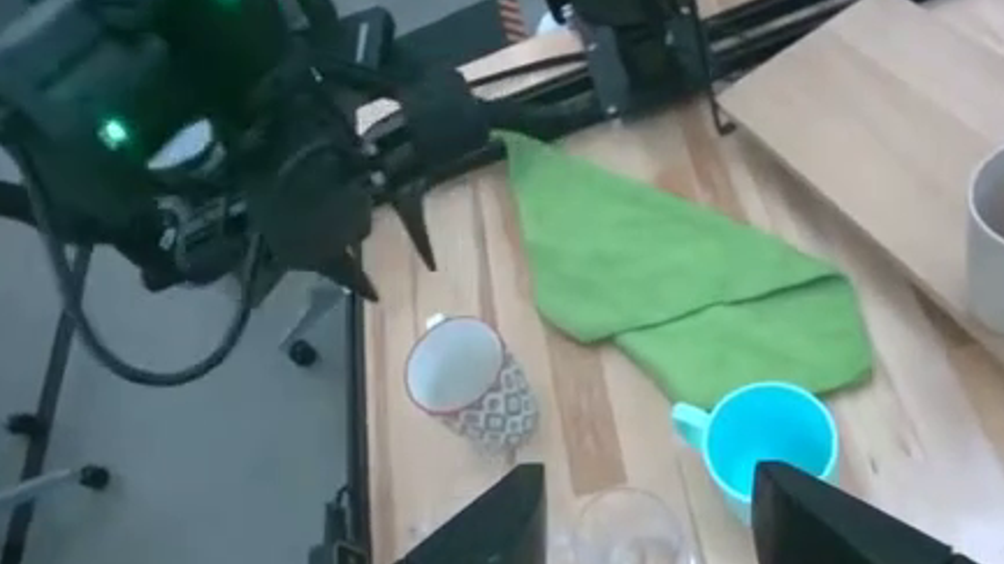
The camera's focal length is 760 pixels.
What is the longest dimension of the white patterned mug at (464, 374)?
(1) 66 millimetres (2) 118 millimetres (3) 37 millimetres
2
Can you tell how far the white patterned mug at (464, 374) is from the camera?
(1) 234 millimetres (2) 371 millimetres (3) 148 millimetres (4) 589 millimetres
4
Planning a pinch grasp on the white patterned mug at (464, 374): how wide is it?
(1) 75 millimetres (2) 39 millimetres
1
Could you work out the distance between the white patterned mug at (464, 374) and the blue mug at (768, 423)?
(1) 332 millimetres (2) 232 millimetres
2
